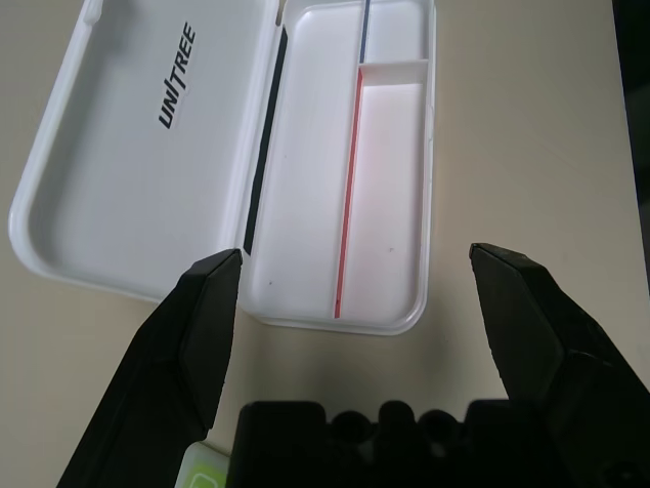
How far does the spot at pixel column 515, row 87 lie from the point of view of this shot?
around 208 millimetres
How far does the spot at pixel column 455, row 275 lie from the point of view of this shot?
around 179 millimetres
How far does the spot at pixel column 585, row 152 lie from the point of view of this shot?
around 189 millimetres
